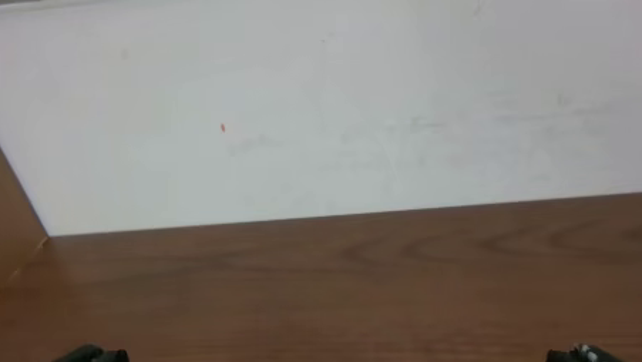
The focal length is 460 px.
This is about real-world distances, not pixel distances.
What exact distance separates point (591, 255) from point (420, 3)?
395mm

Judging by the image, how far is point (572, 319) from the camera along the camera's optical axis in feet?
1.64

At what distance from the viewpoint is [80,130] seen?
2.316 ft

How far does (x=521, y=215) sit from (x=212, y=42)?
506 millimetres

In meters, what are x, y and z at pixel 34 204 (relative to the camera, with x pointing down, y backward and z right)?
(0.040, -0.776, -0.473)

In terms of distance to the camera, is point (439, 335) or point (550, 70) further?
point (550, 70)

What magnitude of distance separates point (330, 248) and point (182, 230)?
26.1 cm

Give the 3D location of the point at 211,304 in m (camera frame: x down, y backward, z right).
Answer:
(0.162, -0.604, -0.144)

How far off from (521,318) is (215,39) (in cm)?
51.8

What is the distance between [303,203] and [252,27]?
0.27 metres

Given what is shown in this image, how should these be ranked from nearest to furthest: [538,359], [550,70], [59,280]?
[538,359] < [550,70] < [59,280]

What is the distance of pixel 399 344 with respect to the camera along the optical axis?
0.51 meters

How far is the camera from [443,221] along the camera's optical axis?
696 mm

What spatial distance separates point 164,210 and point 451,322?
488 millimetres

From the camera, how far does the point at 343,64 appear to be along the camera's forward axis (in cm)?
63.2

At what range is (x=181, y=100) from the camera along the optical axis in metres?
0.67

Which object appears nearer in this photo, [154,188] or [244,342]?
[244,342]

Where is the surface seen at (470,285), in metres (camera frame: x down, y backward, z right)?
(0.132, -0.570, 0.189)

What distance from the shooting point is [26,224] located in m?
0.76

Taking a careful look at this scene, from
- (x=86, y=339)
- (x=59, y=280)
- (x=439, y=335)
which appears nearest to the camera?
(x=439, y=335)

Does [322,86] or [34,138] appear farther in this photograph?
[34,138]

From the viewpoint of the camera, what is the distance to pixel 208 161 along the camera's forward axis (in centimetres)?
71.7

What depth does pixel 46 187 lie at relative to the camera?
0.76m
